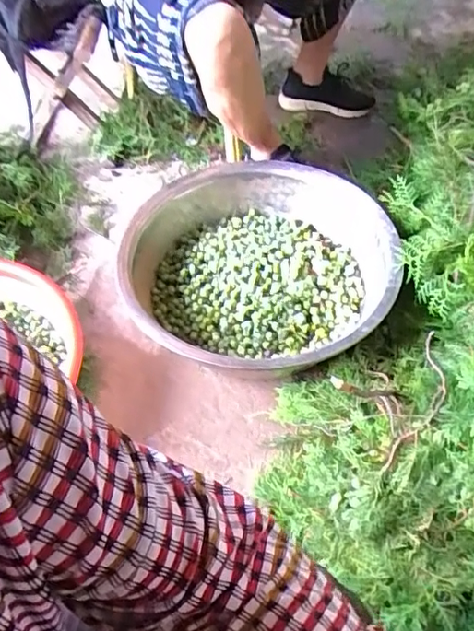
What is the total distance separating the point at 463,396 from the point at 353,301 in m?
0.249

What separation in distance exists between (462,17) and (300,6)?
2.384 ft

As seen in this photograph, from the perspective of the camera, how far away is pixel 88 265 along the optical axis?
1.040m

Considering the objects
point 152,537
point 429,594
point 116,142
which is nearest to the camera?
point 152,537

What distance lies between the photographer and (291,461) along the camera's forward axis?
81.7cm

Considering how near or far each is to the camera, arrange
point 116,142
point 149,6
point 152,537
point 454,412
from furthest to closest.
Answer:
point 116,142 > point 149,6 > point 454,412 > point 152,537

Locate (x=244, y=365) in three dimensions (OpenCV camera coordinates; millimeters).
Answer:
(11, 69, 738)

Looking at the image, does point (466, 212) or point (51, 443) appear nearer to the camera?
point (51, 443)

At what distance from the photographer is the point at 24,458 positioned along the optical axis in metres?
0.217

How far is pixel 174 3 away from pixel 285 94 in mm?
567

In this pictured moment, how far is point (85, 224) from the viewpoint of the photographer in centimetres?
109.9

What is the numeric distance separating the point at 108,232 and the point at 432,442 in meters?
0.725

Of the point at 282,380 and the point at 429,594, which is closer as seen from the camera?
the point at 429,594

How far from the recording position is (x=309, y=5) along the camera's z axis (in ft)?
3.748

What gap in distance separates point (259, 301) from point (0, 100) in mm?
874

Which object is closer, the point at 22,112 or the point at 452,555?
the point at 452,555

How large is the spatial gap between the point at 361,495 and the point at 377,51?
127.9 centimetres

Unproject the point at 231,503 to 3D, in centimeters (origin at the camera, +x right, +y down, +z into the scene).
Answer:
(-0.3, 12.1, 33.8)

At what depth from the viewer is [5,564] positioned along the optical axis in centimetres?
22.7

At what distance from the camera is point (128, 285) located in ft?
2.766

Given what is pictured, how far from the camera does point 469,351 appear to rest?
0.792 meters

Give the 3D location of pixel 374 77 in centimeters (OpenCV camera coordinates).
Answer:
(36.1, -62.1, 142.3)

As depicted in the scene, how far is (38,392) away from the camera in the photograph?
0.748 feet
